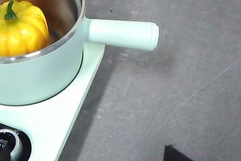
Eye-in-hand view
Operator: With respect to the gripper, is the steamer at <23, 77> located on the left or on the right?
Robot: left
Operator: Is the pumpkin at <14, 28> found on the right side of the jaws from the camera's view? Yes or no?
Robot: no
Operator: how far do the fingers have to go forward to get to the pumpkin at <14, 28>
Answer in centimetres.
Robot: 23.3cm
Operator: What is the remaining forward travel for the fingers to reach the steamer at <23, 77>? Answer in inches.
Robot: 6.8in
